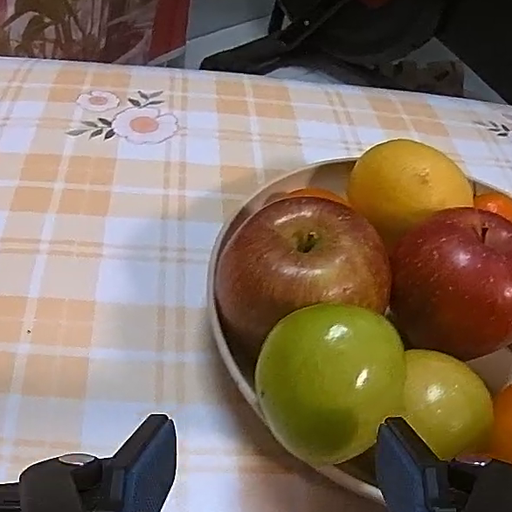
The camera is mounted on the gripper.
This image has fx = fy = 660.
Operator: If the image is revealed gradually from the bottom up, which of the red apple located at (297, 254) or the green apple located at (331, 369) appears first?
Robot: the green apple
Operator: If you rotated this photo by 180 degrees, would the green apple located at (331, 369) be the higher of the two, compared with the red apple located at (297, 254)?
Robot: yes
